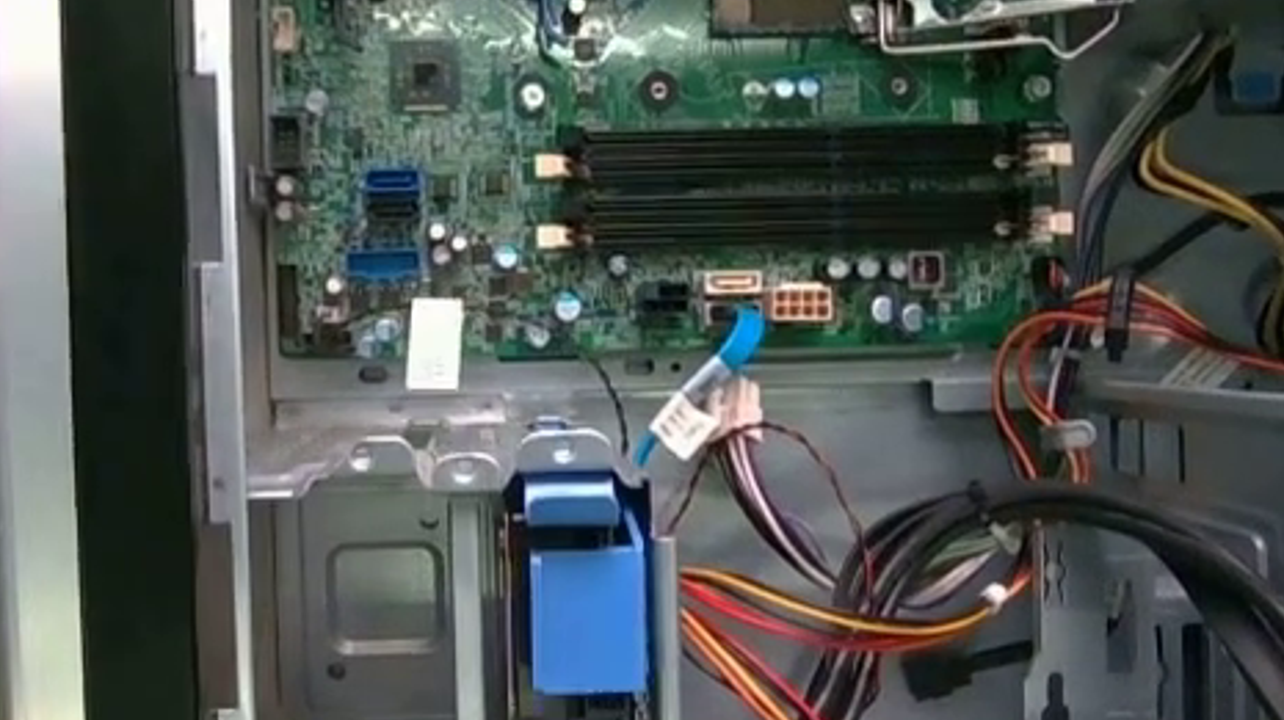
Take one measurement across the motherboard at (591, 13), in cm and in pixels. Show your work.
Physical size ≈ 22.4 cm
Endpoints: (266, 13), (1017, 13)
Size in pixels = 1017 - 266 = 751 px
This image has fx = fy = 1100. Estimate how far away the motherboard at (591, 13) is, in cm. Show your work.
Distance from the camera = focal length · physical size / size in pixels = 1100 · 22.4 / 751 = 32.8 cm
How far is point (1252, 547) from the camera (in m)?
0.256
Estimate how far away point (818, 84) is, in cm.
33.7
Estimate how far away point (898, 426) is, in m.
0.350
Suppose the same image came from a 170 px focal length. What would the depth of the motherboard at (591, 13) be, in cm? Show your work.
Distance from the camera = focal length · physical size / size in pixels = 170 · 22.4 / 751 = 5.1 cm
